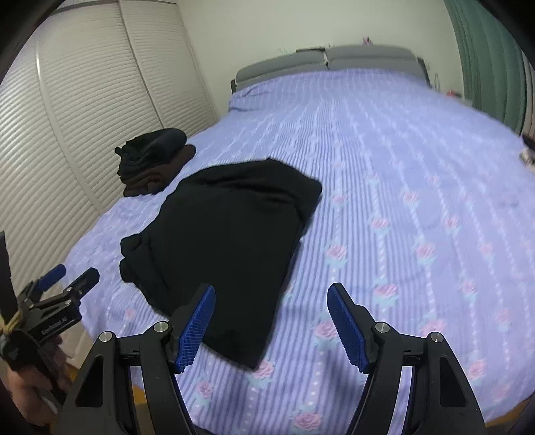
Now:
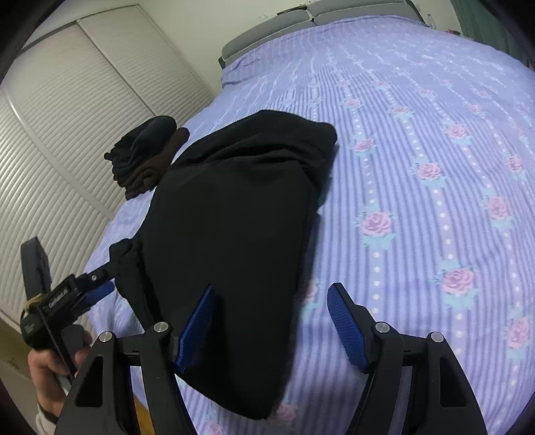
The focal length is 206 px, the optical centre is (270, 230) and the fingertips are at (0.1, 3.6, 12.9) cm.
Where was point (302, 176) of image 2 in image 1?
[294, 215]
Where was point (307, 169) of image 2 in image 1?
[298, 211]
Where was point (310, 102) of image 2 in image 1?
[307, 156]
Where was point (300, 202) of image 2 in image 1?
[290, 233]
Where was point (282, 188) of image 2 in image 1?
[281, 220]
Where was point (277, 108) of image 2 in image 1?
[280, 155]
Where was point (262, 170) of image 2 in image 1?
[268, 205]
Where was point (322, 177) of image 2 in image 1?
[306, 218]
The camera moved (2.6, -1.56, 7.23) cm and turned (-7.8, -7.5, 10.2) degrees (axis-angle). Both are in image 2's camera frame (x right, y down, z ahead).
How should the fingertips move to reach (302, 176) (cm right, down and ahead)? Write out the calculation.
In image 1: (294, 215)
Lens distortion: small
Without the rotation = (294, 215) rotated by (7.8, 7.5, -10.2) degrees = (317, 179)
Disparity in x = 317 - 302 = 15 px
Pixels from centre = 317 - 270 = 47 px
Depth = (focal length · move right - pixels from centre · move ahead) / disparity = (206 · 2.6 - 47 · 7.23) / 15 = (535.6 - 339.81) / 15 = 195.79 / 15 = 13.1 cm
Right of the camera = (x - centre x) · depth / focal length = (302 - 270) · 13.1 / 206 = 2.0 cm
Down from the camera = (y - centre y) · depth / focal length = (176 - 230) · 13.1 / 206 = -3.4 cm
Offset = (right, down, depth) - fingertips = (2.0, -3.4, 13.1) - (0.1, 3.6, 12.9) = (1.9, -7.0, 0.2) cm
If I closed now, would that point be between the fingertips? no
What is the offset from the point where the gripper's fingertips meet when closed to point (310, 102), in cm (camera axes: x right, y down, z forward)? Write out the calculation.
In image 1: (307, 156)
Lens distortion: too large to triangulate
Depth ≈ 21.3 cm
Right of the camera ≈ 4.9 cm
Down from the camera ≈ -15.6 cm
Offset = (right, down, depth) - fingertips = (4.9, -15.6, 21.3) - (0.1, 3.6, 12.9) = (4.8, -19.2, 8.4) cm
If I closed now, would that point be between the fingertips? no
